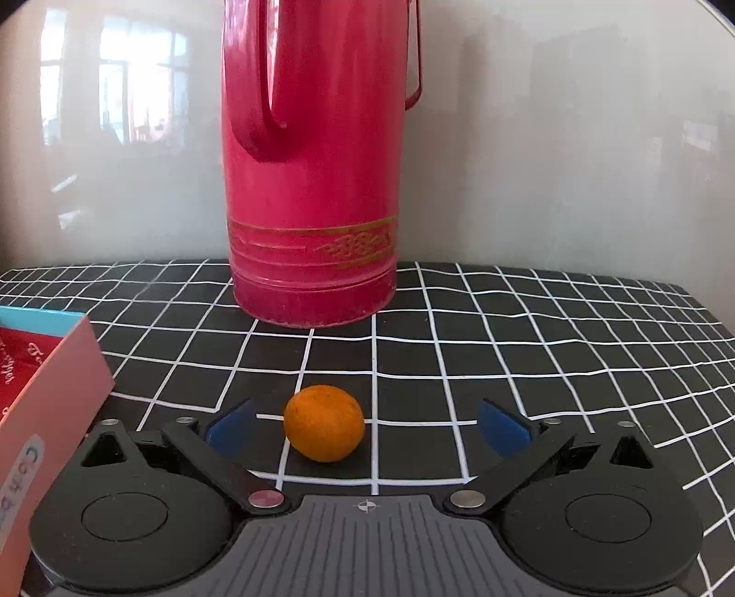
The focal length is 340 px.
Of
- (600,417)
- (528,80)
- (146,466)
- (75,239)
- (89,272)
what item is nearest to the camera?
(146,466)

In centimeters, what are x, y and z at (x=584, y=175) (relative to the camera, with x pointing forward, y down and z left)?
(32.5, -17.0, -26.0)

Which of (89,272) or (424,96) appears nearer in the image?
(424,96)

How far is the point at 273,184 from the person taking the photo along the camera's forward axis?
20.5 centimetres

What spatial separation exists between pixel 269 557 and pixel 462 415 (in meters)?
0.17

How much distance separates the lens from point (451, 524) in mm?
50

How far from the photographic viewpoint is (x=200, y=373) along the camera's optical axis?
20.7cm

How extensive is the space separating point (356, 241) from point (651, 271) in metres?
0.47

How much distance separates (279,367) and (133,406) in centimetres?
10.3

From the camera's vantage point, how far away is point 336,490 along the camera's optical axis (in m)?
0.15

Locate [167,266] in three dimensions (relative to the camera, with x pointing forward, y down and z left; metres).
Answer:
(0.340, -0.058, 0.225)

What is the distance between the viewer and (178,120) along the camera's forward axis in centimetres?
29.4

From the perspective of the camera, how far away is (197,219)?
1.168 feet

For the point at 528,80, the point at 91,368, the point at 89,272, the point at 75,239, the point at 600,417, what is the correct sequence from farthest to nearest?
the point at 75,239 → the point at 89,272 → the point at 528,80 → the point at 600,417 → the point at 91,368

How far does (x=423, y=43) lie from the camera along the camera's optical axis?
0.26 m

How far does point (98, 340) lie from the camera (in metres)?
0.23

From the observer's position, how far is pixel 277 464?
0.16 m

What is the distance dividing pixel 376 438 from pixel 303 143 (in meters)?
0.18

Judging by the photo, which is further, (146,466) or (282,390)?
(282,390)

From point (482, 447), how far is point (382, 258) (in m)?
0.16

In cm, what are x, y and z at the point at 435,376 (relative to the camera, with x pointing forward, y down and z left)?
(21.7, 3.9, -4.4)

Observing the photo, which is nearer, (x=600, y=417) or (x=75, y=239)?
(x=600, y=417)

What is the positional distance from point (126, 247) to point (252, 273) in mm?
270
